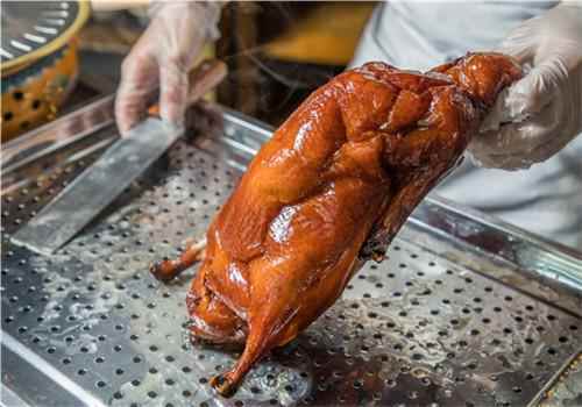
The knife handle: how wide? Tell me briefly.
Best guess: 0.1 feet.
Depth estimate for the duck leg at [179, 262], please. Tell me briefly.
Approximately 4.2 feet.
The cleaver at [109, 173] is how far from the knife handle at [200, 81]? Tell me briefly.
Around 0.5 feet, point to point.
